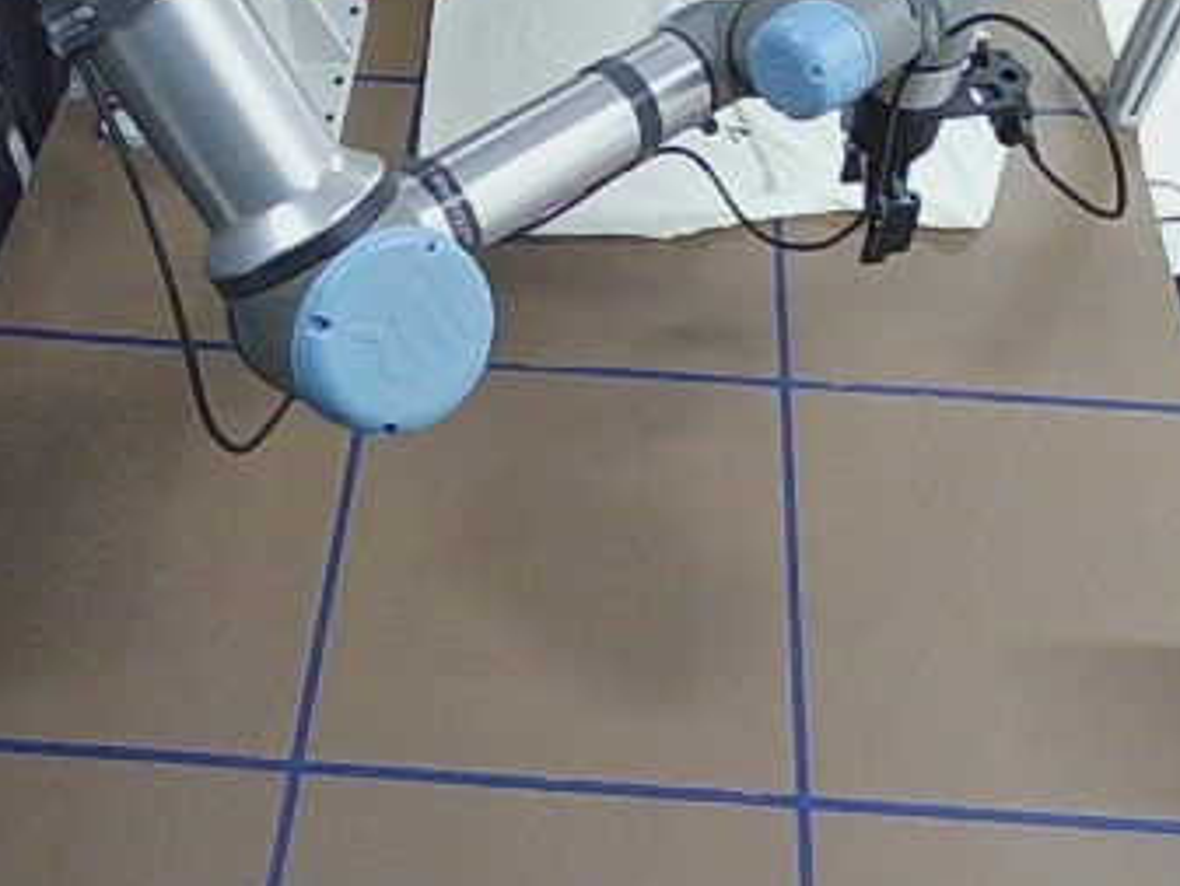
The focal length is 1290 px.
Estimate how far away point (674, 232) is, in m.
1.34
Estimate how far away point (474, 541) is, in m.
1.14
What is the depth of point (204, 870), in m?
0.98
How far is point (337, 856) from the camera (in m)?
0.98
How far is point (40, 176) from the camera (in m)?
1.38
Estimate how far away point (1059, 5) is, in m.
1.56
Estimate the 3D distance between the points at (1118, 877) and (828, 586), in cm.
30.7
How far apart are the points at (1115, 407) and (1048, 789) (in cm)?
39.2
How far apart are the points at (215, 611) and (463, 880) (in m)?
0.31
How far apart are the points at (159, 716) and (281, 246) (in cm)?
53.2
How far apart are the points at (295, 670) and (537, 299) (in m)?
0.44
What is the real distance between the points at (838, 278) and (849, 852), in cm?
57.8
